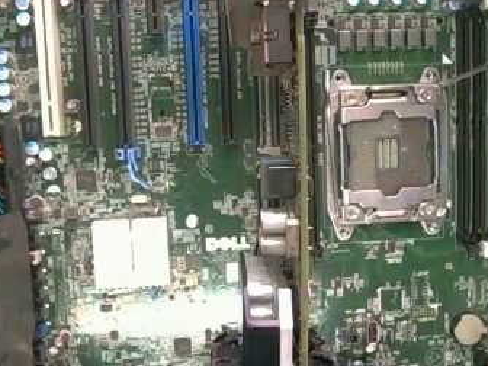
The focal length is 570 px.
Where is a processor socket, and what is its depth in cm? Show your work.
Location: (385, 129)
Edge pixels: (385, 86), (388, 221)
Size in the image = sqrt((388 - 385)**2 + (221 - 86)**2) = 135 px
Actual size ~ 8.2 cm
Depth = focal length * actual size / size in the image = 570 * 8.2 / 135 = 34.6 cm
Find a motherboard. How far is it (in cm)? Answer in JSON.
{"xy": [150, 125], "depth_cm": 33.9}
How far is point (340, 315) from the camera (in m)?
0.36
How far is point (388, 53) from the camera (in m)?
0.34
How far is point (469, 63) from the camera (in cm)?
34.6
